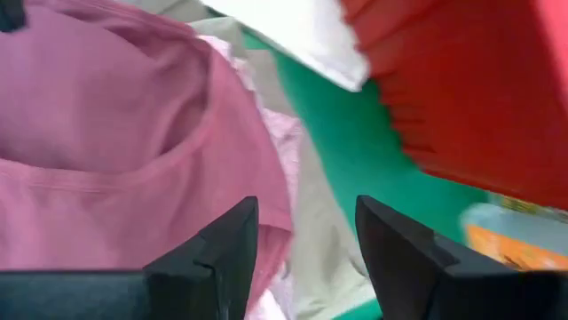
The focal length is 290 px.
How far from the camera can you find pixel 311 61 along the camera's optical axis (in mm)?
305

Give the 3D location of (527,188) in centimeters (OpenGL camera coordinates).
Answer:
(16.6, -2.0, -19.3)

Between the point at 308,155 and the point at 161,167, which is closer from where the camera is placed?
the point at 161,167

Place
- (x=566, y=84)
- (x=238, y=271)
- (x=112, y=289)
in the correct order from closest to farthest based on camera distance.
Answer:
(x=112, y=289) < (x=238, y=271) < (x=566, y=84)

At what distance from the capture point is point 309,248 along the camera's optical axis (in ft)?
0.870

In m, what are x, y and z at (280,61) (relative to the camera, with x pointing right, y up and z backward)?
(-0.002, 0.103, -0.304)

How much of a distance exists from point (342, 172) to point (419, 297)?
26.6 cm

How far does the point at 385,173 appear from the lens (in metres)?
0.345

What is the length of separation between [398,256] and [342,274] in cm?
19.5

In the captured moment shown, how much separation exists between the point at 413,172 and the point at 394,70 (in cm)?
13.8

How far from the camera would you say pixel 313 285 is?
0.264 meters

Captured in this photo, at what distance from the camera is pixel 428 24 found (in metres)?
0.202

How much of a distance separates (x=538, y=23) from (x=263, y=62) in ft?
0.696

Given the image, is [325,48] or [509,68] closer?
[509,68]

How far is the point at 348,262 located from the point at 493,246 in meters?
0.207

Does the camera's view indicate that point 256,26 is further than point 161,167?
Yes

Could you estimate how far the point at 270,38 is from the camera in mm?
291

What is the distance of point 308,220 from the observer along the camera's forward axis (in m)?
0.270

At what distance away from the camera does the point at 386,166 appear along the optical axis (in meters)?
0.345

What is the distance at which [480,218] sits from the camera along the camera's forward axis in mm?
357

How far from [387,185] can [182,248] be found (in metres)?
0.319

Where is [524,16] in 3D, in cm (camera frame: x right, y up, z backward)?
(11.5, 6.8, -13.5)

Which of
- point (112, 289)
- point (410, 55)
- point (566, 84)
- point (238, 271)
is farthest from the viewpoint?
point (410, 55)
